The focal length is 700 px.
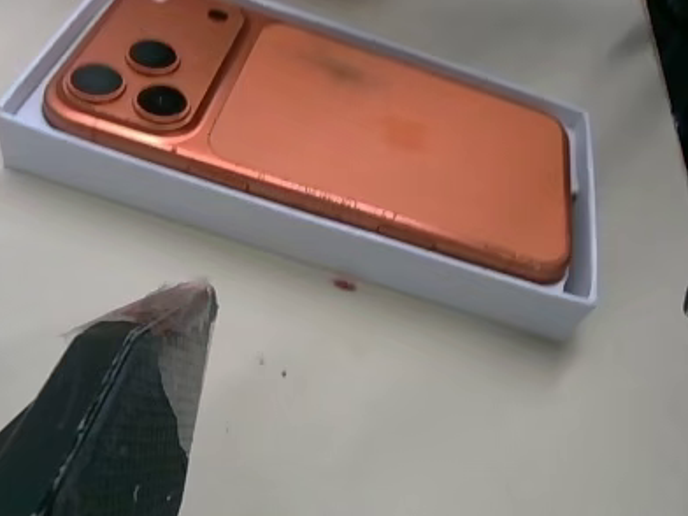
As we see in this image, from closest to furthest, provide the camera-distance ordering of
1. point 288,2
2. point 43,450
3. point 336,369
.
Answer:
1. point 43,450
2. point 336,369
3. point 288,2

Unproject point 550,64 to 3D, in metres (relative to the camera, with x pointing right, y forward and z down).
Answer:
(0.092, 0.301, -0.086)

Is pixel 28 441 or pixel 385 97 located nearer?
pixel 28 441

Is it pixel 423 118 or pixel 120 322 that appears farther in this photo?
pixel 423 118

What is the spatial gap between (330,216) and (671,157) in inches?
6.68

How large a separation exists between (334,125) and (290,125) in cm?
1.5

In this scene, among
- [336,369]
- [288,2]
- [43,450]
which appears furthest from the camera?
[288,2]

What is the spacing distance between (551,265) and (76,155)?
0.141 meters

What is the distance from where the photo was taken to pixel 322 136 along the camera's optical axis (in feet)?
0.700

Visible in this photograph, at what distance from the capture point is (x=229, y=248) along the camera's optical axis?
207 millimetres

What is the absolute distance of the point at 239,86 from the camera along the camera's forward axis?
21.6cm

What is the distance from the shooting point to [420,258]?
0.199 m

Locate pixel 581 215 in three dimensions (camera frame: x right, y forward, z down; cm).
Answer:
(8.0, 22.9, -1.5)

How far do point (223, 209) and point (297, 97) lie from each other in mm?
47

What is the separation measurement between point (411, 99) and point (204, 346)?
0.158 m

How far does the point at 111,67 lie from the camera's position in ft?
0.674

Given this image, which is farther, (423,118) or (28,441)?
(423,118)

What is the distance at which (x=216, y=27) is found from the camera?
0.753 feet

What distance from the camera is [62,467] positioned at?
6.0cm

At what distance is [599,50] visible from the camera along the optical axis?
0.317m

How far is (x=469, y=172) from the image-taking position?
220mm

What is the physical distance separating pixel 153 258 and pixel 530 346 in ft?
0.383

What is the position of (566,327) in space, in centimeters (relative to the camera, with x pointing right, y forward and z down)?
(6.8, 20.8, 2.1)
